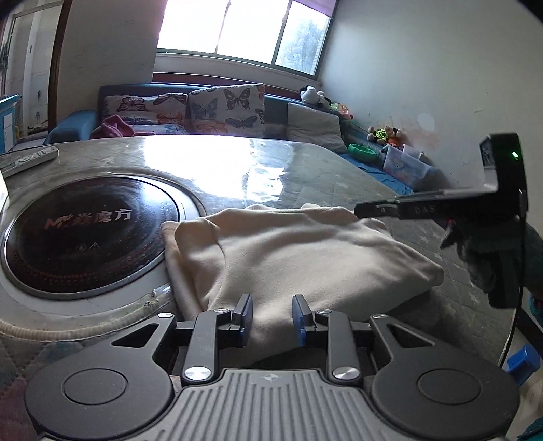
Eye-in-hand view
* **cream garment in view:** true
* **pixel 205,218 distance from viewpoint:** 23.4 centimetres
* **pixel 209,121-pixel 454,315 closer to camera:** pixel 454,315
